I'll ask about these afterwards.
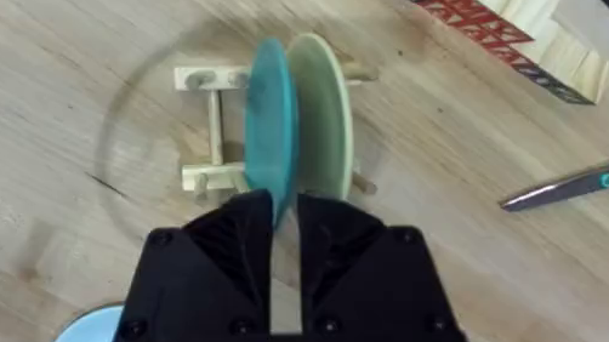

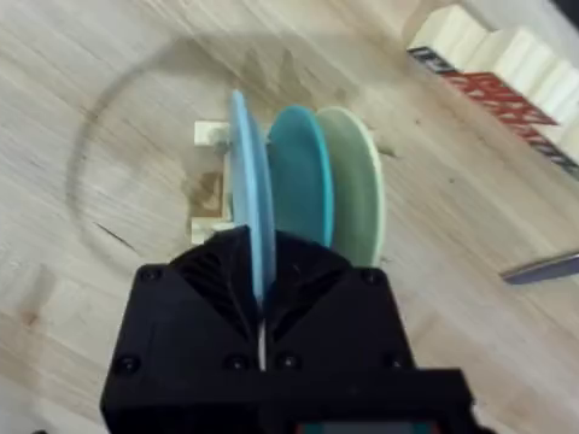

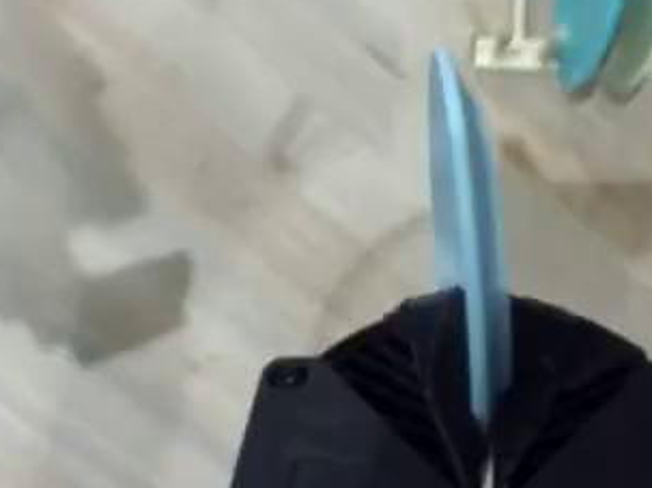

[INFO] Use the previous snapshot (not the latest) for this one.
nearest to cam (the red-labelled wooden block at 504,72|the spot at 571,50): red-labelled wooden block at 504,72
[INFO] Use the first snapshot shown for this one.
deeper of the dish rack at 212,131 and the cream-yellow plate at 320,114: dish rack
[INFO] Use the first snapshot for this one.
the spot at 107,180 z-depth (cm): 30.1
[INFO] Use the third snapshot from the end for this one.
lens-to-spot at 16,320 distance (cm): 30.8
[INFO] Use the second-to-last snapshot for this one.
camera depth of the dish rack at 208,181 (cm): 30.1
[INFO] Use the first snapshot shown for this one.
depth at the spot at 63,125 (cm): 28.8
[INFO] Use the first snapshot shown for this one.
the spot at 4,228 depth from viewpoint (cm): 29.3
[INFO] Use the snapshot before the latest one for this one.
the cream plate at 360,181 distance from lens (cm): 21.6
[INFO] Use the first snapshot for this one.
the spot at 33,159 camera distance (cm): 28.8
